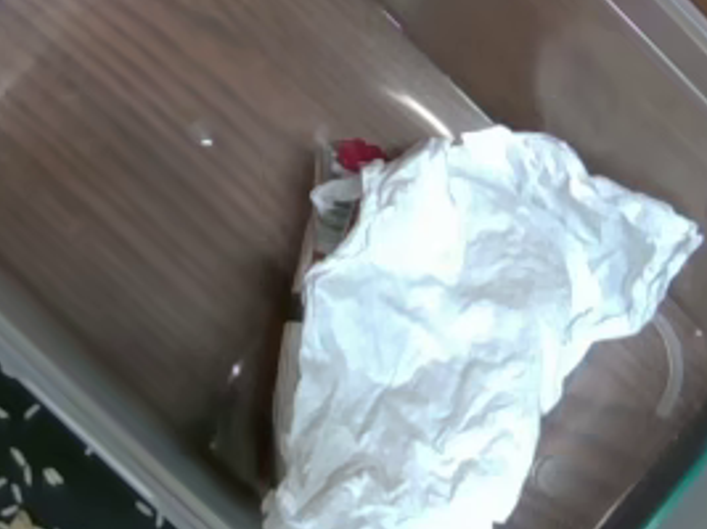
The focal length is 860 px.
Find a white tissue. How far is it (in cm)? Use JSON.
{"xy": [509, 260], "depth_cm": 27.7}
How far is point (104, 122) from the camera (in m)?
0.301
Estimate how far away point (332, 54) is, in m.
0.313
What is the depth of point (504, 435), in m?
0.250
